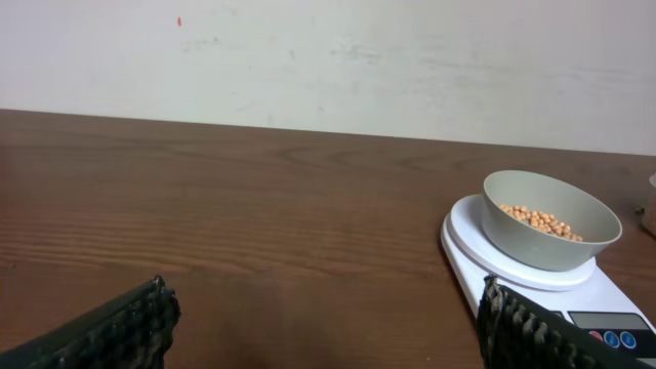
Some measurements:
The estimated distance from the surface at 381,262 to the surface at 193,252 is 18.8 cm.
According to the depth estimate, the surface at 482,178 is 52.4 cm from the camera.
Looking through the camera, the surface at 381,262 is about 34.1 cm away.
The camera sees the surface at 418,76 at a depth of 57.4 cm.
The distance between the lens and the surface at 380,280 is 32.0 cm.
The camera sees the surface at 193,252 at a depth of 32.4 cm.
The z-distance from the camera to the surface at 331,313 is 28.3 cm.
